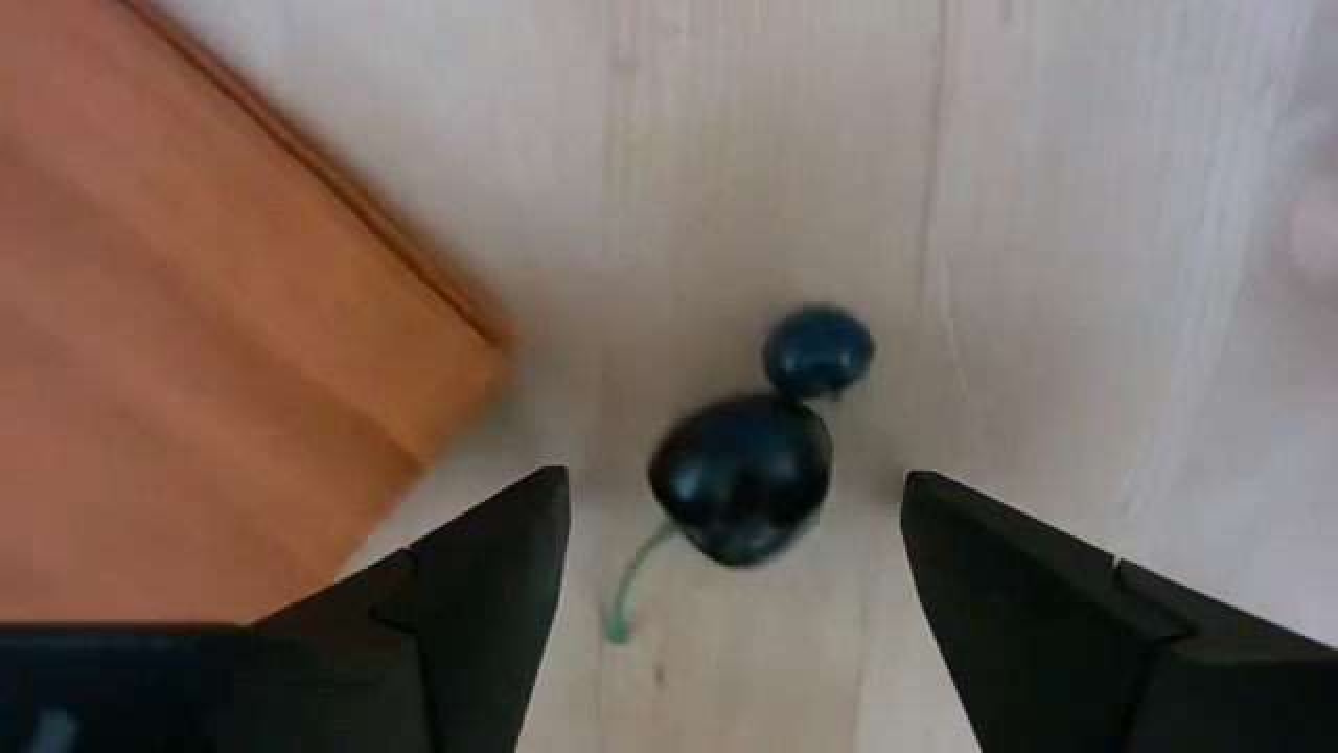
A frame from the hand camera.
**Comparing the dark purple-black berry located at <741, 480> with the smaller dark berry located at <818, 350>, which is smaller in real life?
A. the dark purple-black berry
B. the smaller dark berry**
B

**If the robot picked up the flat orange-brown block located at <189, 314>, would it need to carry it left or right to reach the smaller dark berry located at <818, 350>?
A. right
B. left**
A

**The dark purple-black berry located at <741, 480> is fixed in place; which horizontal direction should the flat orange-brown block located at <189, 314> be shifted to reach it?
A. left
B. right**
B

**Tell me whether the dark purple-black berry located at <741, 480> needs to go down or up in the image to reach the smaller dark berry located at <818, 350>.
A. up
B. down**
A

**To get to the dark purple-black berry located at <741, 480>, what vertical direction in the photo does the flat orange-brown block located at <189, 314> need to move in?
A. up
B. down**
B

